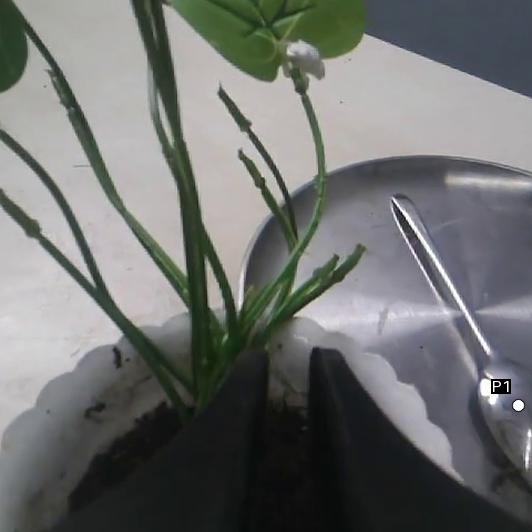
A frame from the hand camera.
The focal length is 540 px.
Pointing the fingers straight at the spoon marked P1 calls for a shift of 0.10 meters to the right and 0.08 meters down.
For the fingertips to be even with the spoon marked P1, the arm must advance 0.11 meters.
